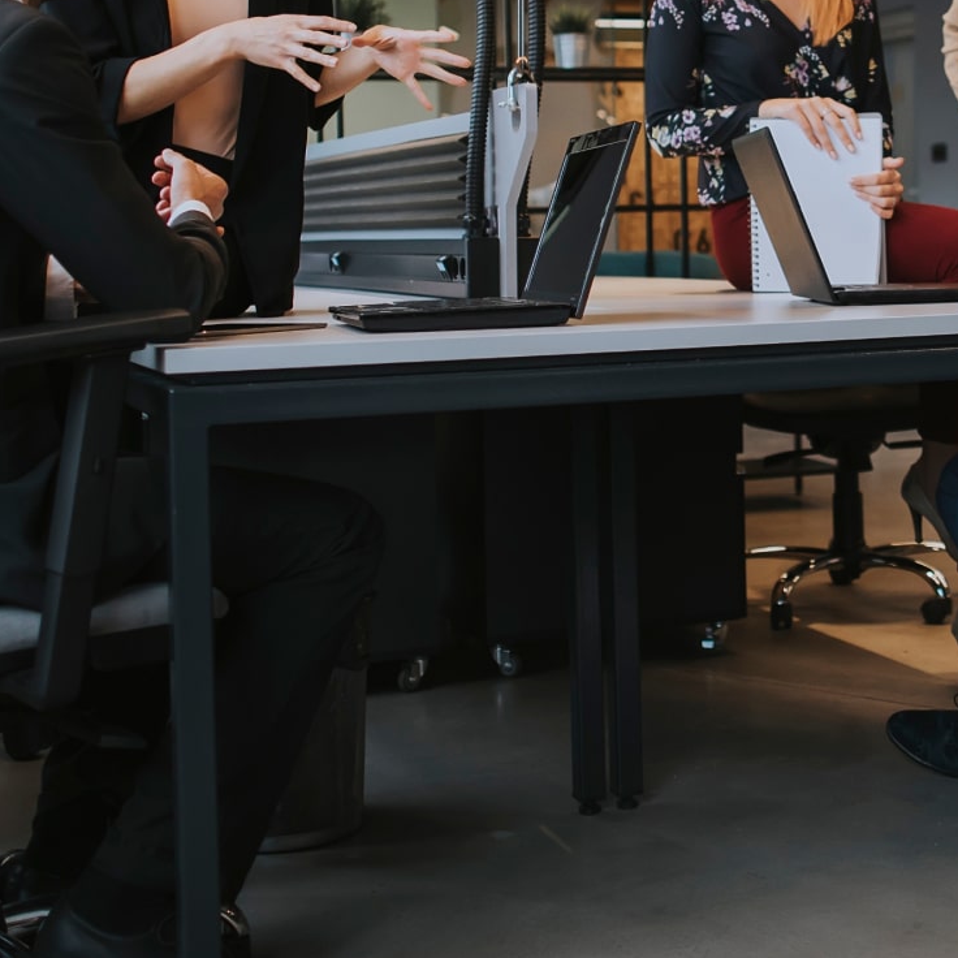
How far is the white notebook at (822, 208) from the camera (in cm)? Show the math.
Edges: (788, 120), (788, 292)
Actual span ≈ 25.0 cm
Span in the image = 292 - 120 = 172 px
Focal length ≈ 1740 px
Depth = focal length × actual span / span in the image = 1740 × 25.0 / 172 = 252.9 cm
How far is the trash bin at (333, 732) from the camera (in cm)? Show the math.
Edges: (360, 628), (269, 853)
Actual span ≈ 33.8 cm
Span in the image = √((360 - 269)² + (853 - 628)²) = 243 px
Depth = focal length × actual span / span in the image = 1740 × 33.8 / 243 = 242.0 cm
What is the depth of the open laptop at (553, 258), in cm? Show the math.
Edges: (350, 327), (640, 126)
Actual span ≈ 42.5 cm
Span in the image = √((640 - 350)² + (327 - 126)²) = 353 px
Depth = focal length × actual span / span in the image = 1740 × 42.5 / 353 = 209.5 cm
